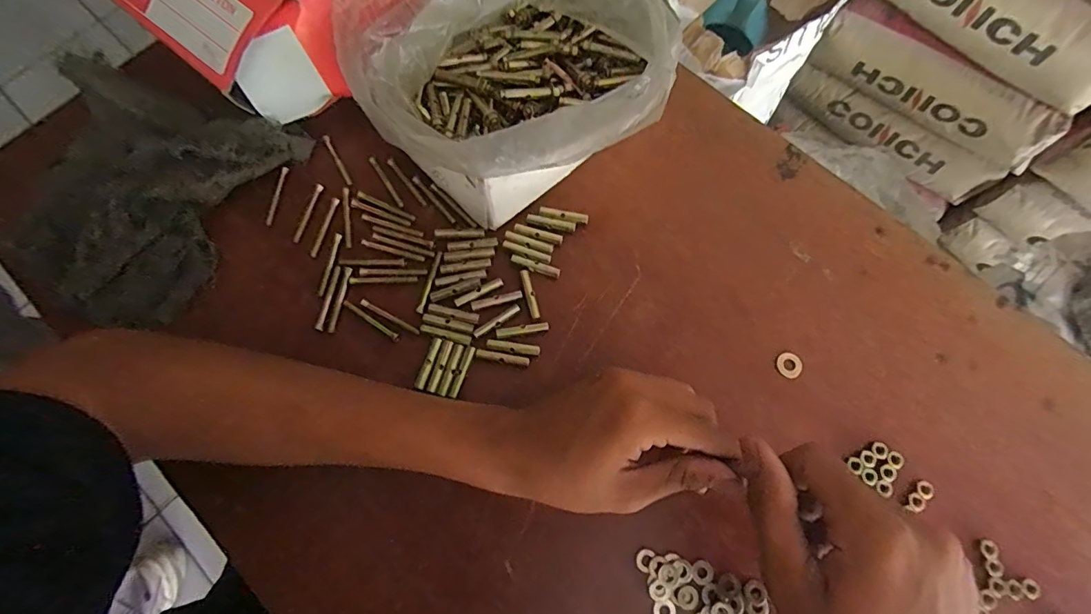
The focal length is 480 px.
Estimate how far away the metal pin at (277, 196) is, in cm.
36.1
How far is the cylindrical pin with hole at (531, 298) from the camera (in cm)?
33.8
